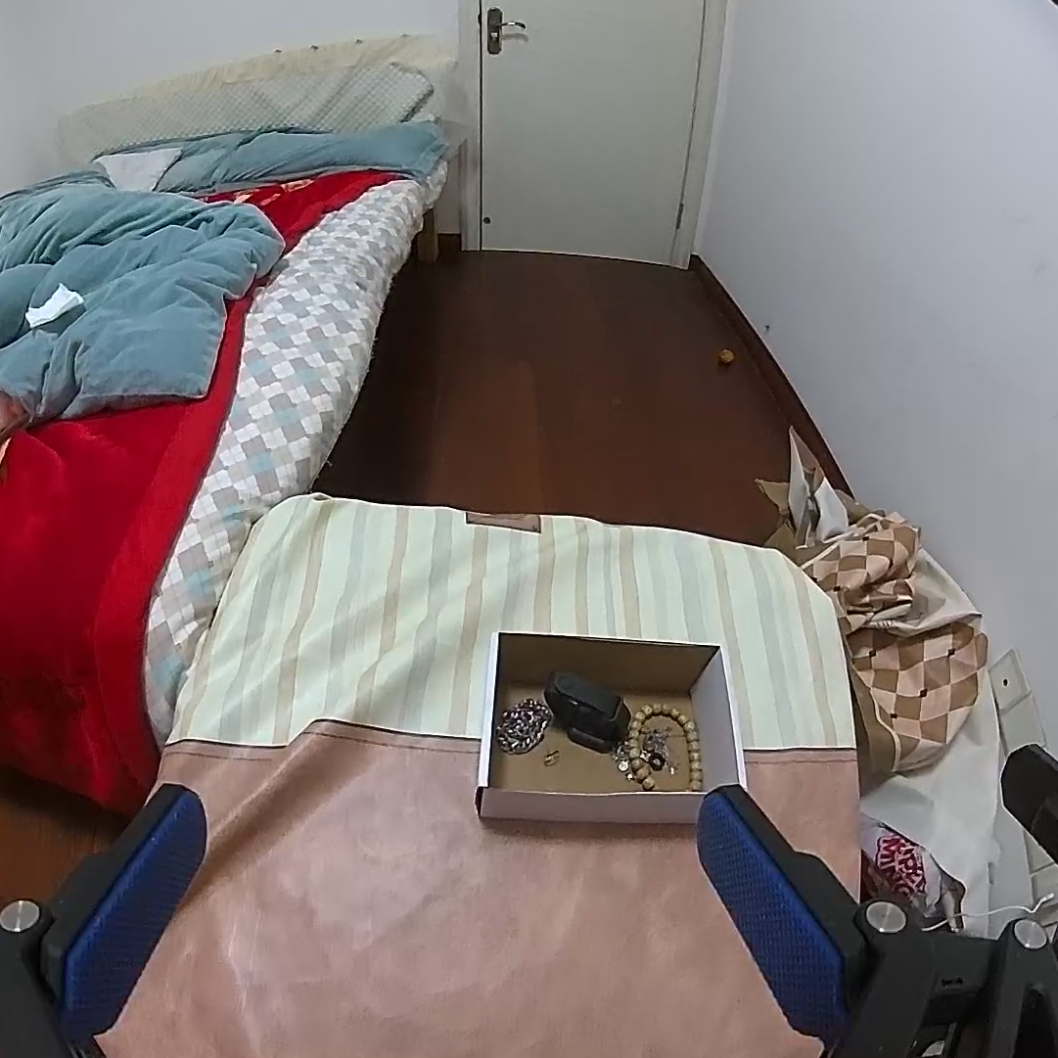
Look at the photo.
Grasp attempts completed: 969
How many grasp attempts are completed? 969 grasp attempts
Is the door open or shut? It is shut.
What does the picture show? A bedroom seen from above a gripper, with an unmade bed, a closed door and a cloth-covered surface holding an open box of beads and a black object.
Is the width of the black case seen at [583, 704] above 130 millimetres? no
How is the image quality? The photo is evenly lit and fairly clear, though a little soft and bent by a wide-angle lens.
